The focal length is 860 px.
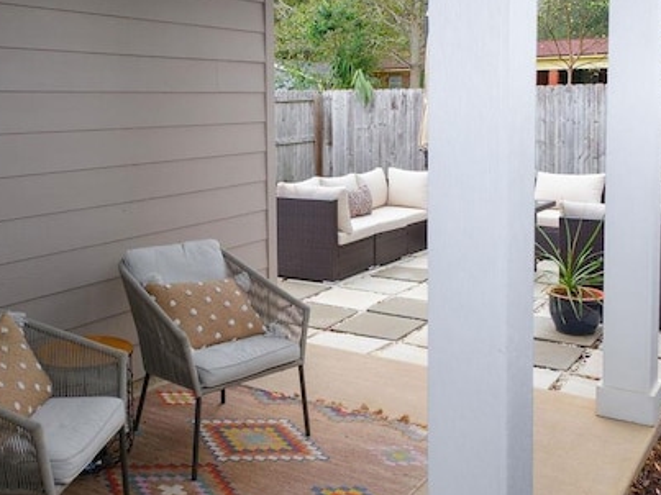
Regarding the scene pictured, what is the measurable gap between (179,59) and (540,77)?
15.7 m

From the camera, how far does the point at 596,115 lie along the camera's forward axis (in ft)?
32.8

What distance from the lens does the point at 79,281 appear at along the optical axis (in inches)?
152

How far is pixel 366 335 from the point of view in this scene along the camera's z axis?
530 centimetres

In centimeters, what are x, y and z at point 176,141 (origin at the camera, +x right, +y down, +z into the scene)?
(-78, -53, 434)

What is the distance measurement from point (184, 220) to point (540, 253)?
12.0 ft

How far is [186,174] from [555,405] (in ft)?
7.00

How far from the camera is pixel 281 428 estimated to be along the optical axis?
12.2 feet

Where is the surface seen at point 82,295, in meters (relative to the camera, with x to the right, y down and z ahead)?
(-1.12, 0.22, 3.89)

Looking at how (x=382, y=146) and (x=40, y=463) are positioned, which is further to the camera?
(x=382, y=146)

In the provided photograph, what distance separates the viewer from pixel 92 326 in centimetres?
398

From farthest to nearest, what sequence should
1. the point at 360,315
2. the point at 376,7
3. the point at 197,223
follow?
the point at 376,7 → the point at 360,315 → the point at 197,223

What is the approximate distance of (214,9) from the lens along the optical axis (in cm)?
451

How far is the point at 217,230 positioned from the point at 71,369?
179cm

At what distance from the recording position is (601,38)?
16227 millimetres

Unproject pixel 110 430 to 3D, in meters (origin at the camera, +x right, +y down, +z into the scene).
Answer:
(-0.72, 0.60, 2.79)

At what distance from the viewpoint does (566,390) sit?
14.0ft

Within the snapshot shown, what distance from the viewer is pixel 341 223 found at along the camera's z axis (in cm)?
687

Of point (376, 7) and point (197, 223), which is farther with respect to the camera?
point (376, 7)

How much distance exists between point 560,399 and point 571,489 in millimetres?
966

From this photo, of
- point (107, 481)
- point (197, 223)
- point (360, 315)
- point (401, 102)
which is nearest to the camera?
point (107, 481)

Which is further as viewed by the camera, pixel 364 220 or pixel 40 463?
pixel 364 220

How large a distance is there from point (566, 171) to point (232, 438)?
7.49m
